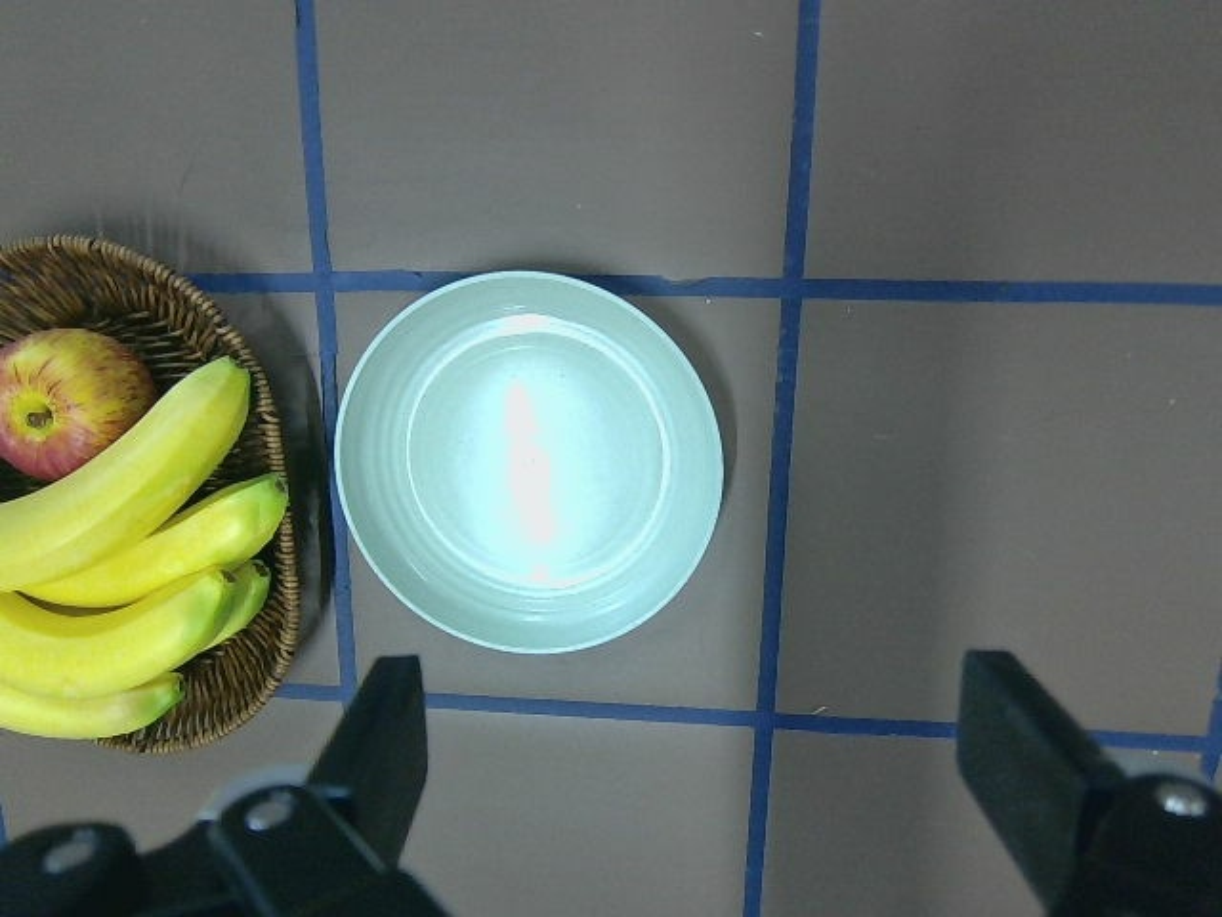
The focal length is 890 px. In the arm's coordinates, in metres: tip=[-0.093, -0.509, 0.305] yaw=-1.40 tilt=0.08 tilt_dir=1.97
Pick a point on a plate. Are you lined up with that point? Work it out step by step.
Plate: pixel (527, 444)
Spot straight below the gripper: (706, 405)
Error right in the picture ≈ -0.092 m
Error up in the picture ≈ -0.023 m
Picture right, in the arm's axes = (cos(yaw), sin(yaw)) = (cos(-1.40), sin(-1.40)) = (0.170, -0.985)
Picture up, in the arm's axes = (-sin(yaw), cos(yaw)) = (0.985, 0.170)
Move = error right × picture right + error up × picture up = -0.092 × (0.170, -0.985) + (-0.023) × (0.985, 0.170) = (-0.038, 0.087) m
Goal = tip + move = (-0.093, -0.509) + (-0.038, 0.087) = (-0.131, -0.422) m
Distance to move = √((-0.038)² + 0.087²) = 0.095 m
Lined up (within 0.02 m)? 0.095 ≥ 0.02, so no
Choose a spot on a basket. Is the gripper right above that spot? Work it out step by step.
Basket: pixel (62, 281)
Spot straight below the gripper: (706, 405)
Error right in the picture ≈ -0.325 m
Error up in the picture ≈ 0.064 m
Picture right, in the arm's axes = (cos(yaw), sin(yaw)) = (cos(-1.40), sin(-1.40)) = (0.170, -0.985)
Picture up, in the arm's axes = (-sin(yaw), cos(yaw)) = (0.985, 0.170)
Move = error right × picture right + error up × picture up = -0.325 × (0.170, -0.985) + 0.064 × (0.985, 0.170) = (0.008, 0.331) m
Goal = tip + move = (-0.093, -0.509) + (0.008, 0.331) = (-0.085, -0.178) m
Distance to move = √(0.008² + 0.331²) = 0.331 m
Lined up (within 0.02 m)? 0.331 ≥ 0.02, so no
